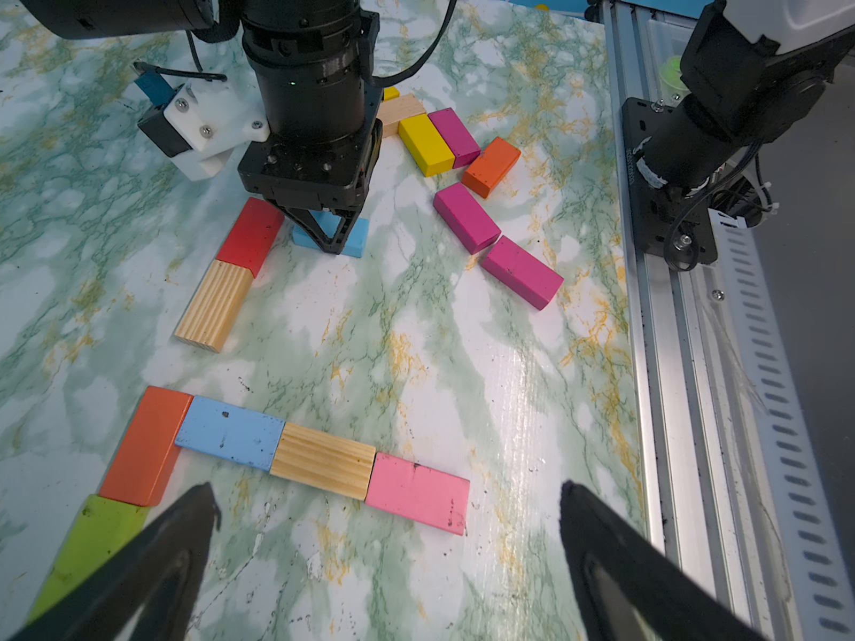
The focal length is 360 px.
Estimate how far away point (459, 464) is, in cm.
23.9
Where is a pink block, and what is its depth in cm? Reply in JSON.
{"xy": [411, 490], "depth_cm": 21.6}
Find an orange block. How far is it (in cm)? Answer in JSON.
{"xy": [147, 452], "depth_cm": 21.2}
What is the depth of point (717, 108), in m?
0.28
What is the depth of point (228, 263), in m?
0.27
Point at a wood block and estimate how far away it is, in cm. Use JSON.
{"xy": [318, 459], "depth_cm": 21.9}
